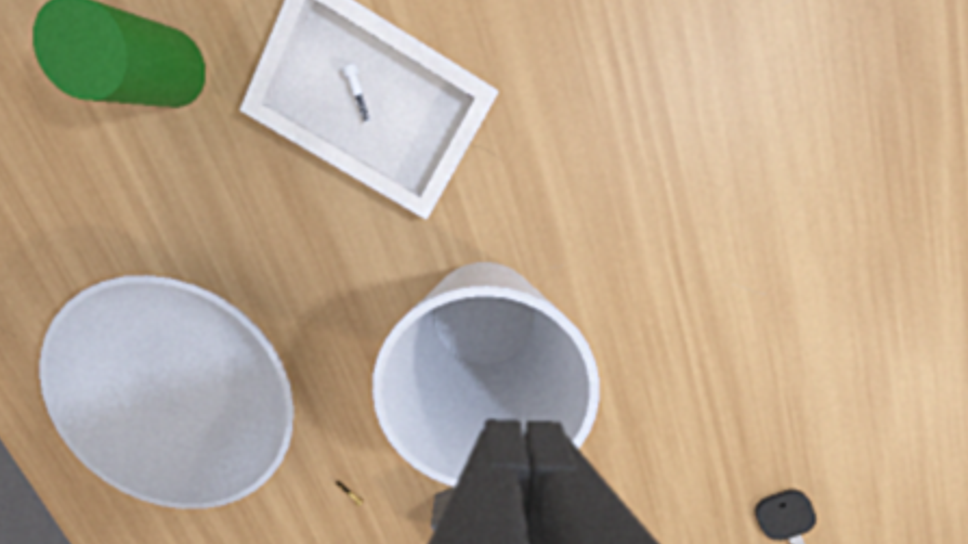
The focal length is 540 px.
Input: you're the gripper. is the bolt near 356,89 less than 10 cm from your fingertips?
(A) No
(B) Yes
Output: A
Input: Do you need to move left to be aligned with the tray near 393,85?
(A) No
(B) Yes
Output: B
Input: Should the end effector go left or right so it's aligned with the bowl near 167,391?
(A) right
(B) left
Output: B
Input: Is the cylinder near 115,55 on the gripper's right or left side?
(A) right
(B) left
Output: B
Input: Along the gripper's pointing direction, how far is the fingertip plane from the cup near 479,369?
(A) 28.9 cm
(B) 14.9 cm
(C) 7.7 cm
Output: B
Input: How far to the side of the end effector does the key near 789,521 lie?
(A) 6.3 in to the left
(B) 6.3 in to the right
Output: B
